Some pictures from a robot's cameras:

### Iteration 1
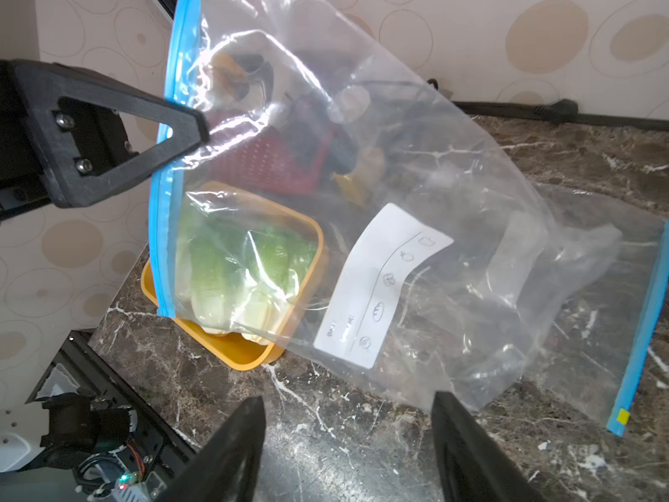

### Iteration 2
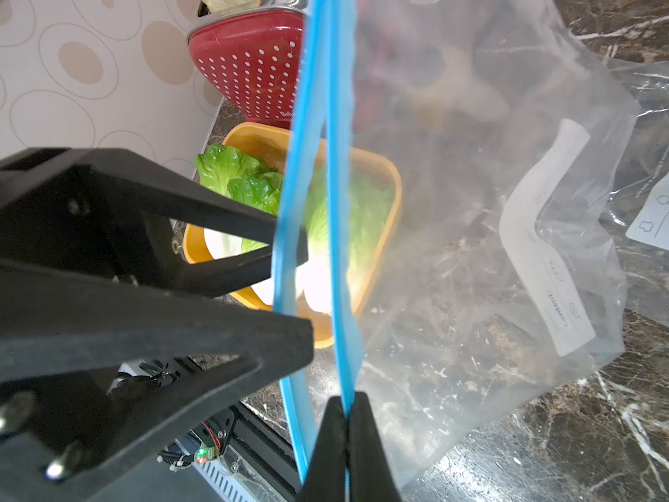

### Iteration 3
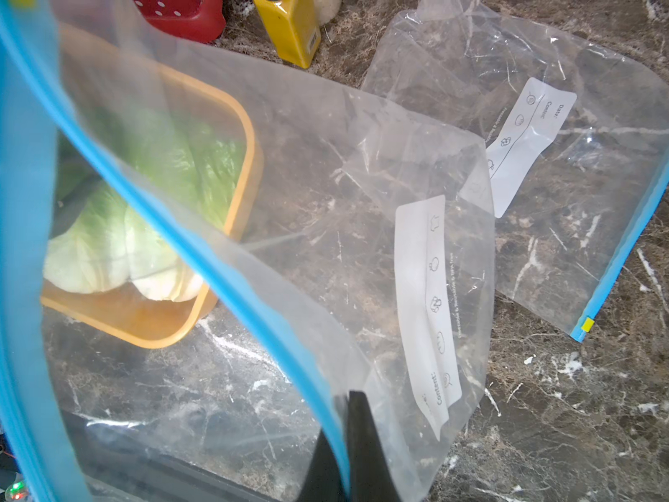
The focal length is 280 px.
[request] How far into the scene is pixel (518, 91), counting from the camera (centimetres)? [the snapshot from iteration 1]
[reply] 49.1 centimeters.
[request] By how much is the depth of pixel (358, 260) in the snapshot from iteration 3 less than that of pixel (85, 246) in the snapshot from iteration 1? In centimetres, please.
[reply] 34.9 centimeters.
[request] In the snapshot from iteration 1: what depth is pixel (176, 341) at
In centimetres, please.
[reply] 58.1 centimeters.
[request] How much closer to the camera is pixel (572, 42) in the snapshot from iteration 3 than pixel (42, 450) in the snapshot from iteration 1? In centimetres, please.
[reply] 9.2 centimeters.
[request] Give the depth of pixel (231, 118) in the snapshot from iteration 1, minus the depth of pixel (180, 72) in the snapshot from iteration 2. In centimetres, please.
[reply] -46.0 centimeters.
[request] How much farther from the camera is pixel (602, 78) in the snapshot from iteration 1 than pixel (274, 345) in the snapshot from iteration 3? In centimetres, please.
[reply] 33.0 centimeters.
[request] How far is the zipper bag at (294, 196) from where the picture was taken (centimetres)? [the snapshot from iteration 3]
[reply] 33.9 centimeters.
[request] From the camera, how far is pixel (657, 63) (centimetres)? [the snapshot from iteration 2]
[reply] 30.1 centimeters.
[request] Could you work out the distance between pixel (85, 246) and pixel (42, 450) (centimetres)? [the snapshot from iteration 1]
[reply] 43.4 centimeters.
